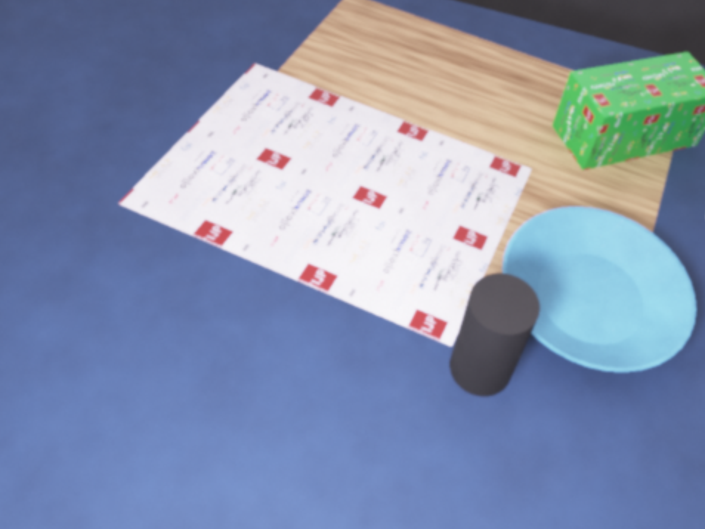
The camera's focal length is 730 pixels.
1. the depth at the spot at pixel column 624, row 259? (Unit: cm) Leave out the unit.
60.0
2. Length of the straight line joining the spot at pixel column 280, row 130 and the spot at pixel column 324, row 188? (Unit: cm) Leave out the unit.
8.2
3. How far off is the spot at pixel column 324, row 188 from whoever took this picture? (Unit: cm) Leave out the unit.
64.2
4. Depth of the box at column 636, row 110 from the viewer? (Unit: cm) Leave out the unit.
61.9
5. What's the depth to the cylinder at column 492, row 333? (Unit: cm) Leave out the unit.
46.3
